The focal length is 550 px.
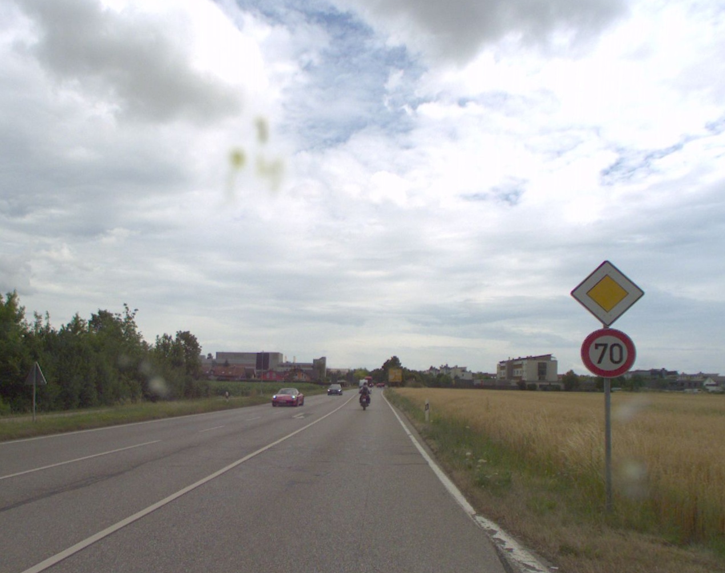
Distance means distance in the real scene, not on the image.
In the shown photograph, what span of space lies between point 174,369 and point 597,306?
42895mm

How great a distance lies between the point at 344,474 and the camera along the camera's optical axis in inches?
357

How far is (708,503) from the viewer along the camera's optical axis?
261 inches

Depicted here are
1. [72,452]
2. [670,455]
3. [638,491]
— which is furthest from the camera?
[72,452]

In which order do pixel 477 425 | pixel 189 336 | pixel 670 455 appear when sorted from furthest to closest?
pixel 189 336 > pixel 477 425 > pixel 670 455

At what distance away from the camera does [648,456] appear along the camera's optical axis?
30.7 ft

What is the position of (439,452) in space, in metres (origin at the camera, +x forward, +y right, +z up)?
(12.02, 1.58, -3.51)

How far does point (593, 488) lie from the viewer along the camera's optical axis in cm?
738

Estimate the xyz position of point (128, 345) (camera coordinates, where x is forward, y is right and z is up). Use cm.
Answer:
(3792, -1710, -409)

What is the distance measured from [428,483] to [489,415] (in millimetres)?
9693

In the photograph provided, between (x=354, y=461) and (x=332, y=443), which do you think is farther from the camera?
(x=332, y=443)

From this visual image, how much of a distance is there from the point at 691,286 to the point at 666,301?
19.1 inches

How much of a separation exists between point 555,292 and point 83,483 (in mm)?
7071

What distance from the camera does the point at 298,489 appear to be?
298 inches

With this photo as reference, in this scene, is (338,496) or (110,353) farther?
(110,353)

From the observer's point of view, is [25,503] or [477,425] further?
[477,425]

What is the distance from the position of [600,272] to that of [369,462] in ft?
17.5

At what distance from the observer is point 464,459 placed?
10.7 metres

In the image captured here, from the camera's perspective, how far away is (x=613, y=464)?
29.7 feet

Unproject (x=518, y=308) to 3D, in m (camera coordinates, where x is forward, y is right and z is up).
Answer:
(7.55, 1.87, -0.31)

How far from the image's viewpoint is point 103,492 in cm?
679

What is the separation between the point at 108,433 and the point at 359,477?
9.66 meters

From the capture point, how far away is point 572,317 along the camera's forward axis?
799cm
